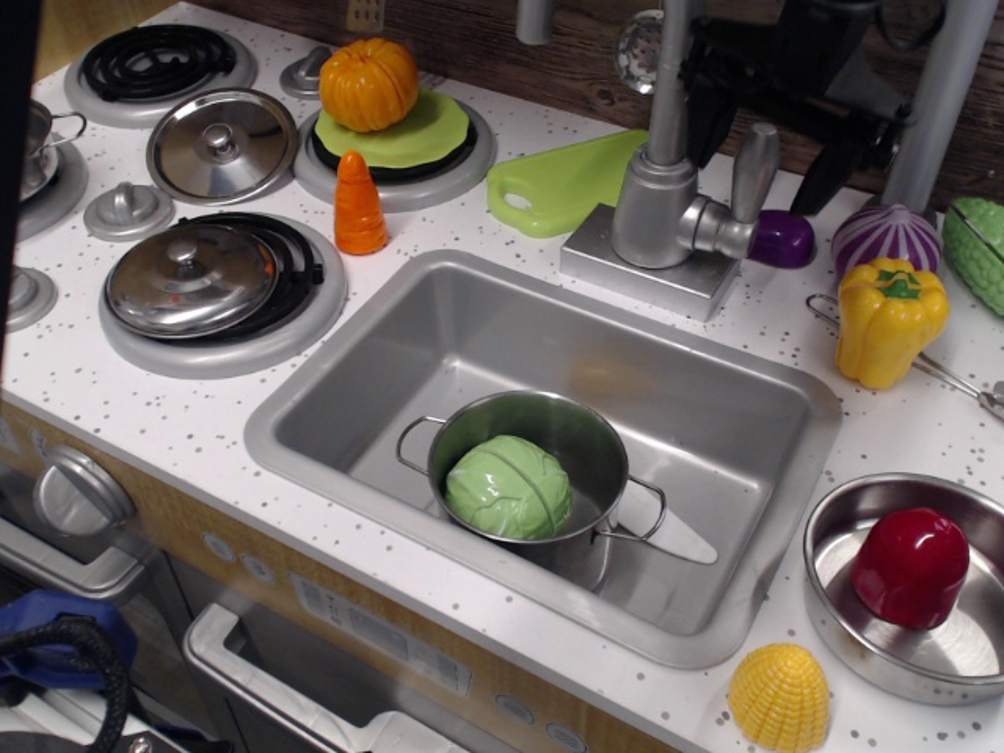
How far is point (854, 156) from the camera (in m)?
0.405
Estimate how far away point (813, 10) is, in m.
0.361
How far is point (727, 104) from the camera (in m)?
0.449
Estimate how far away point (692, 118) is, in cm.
44.2
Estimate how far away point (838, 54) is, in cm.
38.0
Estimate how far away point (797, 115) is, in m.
0.418
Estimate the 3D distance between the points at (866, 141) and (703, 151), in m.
0.077
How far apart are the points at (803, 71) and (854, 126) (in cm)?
3.4
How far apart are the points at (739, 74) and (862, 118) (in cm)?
5.7
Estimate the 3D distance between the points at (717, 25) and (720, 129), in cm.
5.7
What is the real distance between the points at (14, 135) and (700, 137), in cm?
35.9
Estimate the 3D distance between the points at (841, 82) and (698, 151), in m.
0.074
